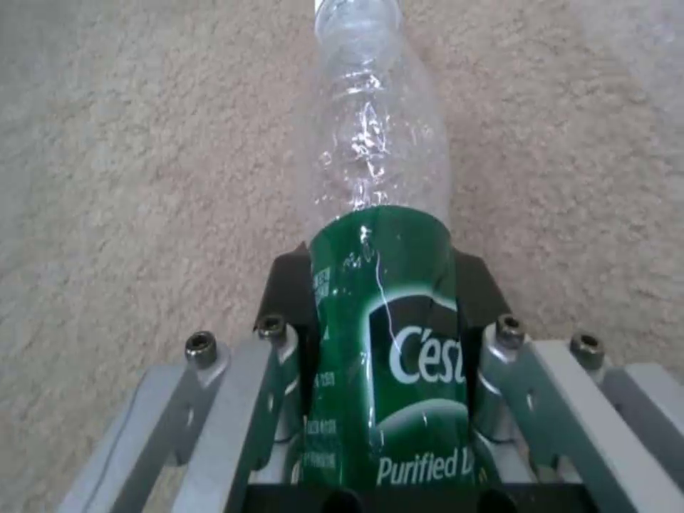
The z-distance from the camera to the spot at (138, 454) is 6.4 centimetres.
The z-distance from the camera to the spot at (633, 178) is 14.3 centimetres.
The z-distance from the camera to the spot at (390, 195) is 10.2 centimetres.
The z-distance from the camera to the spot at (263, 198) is 16.7 centimetres.
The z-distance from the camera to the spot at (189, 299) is 15.9 centimetres.
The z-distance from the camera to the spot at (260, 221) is 16.5 centimetres.
